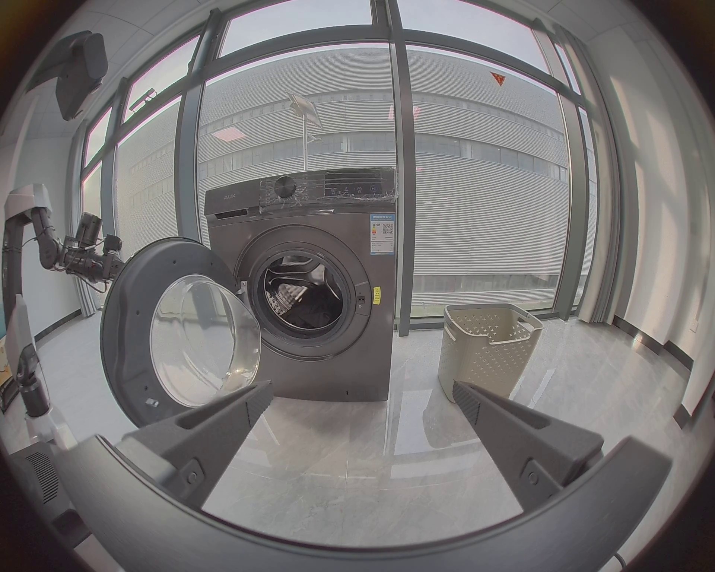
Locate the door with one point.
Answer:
[179, 328]

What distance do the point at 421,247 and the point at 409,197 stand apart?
12.30 inches

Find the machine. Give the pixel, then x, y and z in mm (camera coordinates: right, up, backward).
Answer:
[313,298], at (-148, -43, -637)

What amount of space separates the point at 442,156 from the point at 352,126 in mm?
553

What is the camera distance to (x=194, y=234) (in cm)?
111.7

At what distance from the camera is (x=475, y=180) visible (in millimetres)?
973

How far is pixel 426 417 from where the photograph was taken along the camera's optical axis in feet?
2.073

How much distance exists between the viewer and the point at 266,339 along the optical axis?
2.092 feet

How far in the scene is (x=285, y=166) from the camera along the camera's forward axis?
1.029 metres

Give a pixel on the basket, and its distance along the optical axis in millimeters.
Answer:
[488, 346], 563 millimeters

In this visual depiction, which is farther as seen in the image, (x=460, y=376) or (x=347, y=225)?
(x=460, y=376)

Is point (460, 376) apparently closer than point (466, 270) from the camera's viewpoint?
Yes

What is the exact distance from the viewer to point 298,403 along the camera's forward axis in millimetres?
713

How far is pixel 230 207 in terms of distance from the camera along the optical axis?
0.483 meters

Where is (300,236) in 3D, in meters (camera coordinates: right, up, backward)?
(-0.162, 0.139, -0.523)

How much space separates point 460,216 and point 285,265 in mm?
1031

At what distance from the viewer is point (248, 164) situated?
3.346 feet

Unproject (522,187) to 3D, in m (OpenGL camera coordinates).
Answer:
(1.110, 0.666, -0.969)

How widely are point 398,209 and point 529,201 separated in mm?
973

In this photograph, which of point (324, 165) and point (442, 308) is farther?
point (442, 308)
